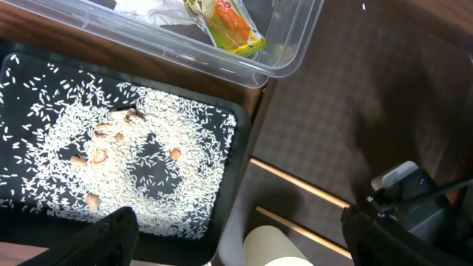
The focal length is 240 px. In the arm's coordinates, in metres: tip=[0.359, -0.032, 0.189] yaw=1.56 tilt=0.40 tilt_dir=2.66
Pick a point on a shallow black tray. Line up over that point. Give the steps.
Shallow black tray: pixel (26, 229)
Going straight down, the gripper lands at: (206, 144)
Gap right in the image ~ -0.190 m
Gap up in the image ~ -0.088 m
Image right, in the arm's axes = (cos(yaw), sin(yaw)) = (cos(1.56), sin(1.56)) = (0.011, 1.000)
Image up, in the arm's axes = (-sin(yaw), cos(yaw)) = (-1.000, 0.011)
Move = gap right * image right + gap up * image up = -0.190 * (0.011, 1.000) + (-0.088) * (-1.000, 0.011) = (0.086, -0.191) m
Goal = tip + move = (0.359, -0.032) + (0.086, -0.191) = (0.445, -0.223) m
Length of the move = sqrt(0.086**2 + (-0.191)**2) = 0.209 m
Lined up before the move (within 0.02 m)? 0.209 >= 0.02, so no
